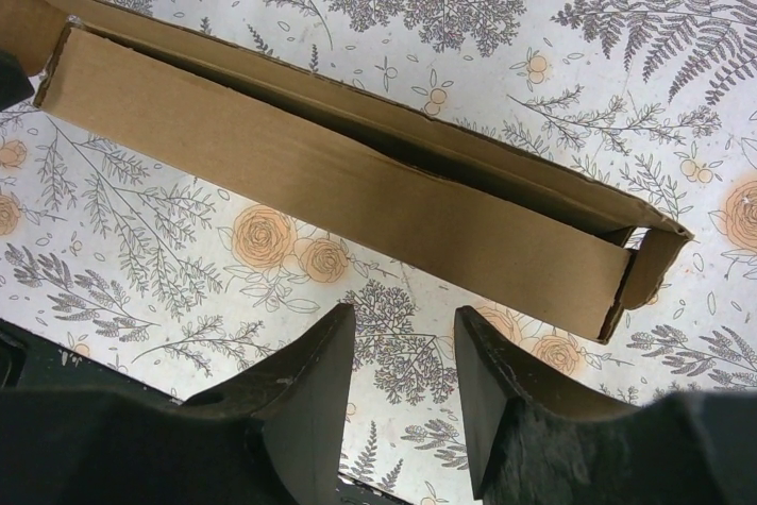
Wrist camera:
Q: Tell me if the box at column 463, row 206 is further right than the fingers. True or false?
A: True.
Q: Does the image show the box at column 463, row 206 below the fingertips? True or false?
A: False.
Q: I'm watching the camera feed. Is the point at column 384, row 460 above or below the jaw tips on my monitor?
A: Below.
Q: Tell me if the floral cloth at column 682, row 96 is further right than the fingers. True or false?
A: True.
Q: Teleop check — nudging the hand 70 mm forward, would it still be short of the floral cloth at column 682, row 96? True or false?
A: True.
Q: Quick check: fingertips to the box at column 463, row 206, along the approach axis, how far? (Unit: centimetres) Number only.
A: 1.9
